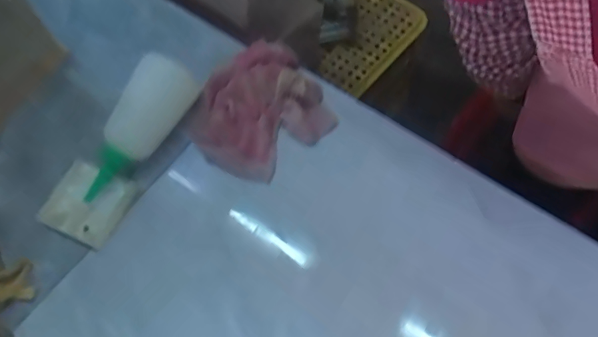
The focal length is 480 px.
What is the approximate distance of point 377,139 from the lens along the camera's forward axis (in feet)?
1.587

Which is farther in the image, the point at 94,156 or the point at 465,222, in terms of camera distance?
the point at 94,156

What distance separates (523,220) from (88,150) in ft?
1.414

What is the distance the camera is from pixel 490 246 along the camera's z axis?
444 mm

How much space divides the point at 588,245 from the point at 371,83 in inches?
24.90

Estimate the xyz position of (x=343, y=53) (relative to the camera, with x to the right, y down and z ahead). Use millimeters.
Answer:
(96, -246, 1031)

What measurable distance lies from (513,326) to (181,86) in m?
0.410

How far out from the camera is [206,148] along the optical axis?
0.486m

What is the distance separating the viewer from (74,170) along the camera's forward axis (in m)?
0.473

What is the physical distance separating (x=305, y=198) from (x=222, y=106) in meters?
0.130

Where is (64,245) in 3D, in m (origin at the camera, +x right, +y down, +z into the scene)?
(-0.222, 0.073, 0.456)

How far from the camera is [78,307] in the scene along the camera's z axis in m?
0.440

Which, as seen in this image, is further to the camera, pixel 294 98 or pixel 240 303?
pixel 294 98

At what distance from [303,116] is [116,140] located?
184mm

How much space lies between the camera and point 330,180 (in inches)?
18.68

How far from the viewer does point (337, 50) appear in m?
1.026

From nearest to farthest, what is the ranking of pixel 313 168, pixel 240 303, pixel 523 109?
1. pixel 240 303
2. pixel 313 168
3. pixel 523 109

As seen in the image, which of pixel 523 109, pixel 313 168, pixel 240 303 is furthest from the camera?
pixel 523 109

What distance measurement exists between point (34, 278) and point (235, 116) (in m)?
0.242

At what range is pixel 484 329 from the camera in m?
0.421

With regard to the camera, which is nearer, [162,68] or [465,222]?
[465,222]

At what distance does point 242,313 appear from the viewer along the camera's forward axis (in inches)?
16.88

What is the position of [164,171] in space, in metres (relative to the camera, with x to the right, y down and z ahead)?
(-0.134, 0.003, 0.482)
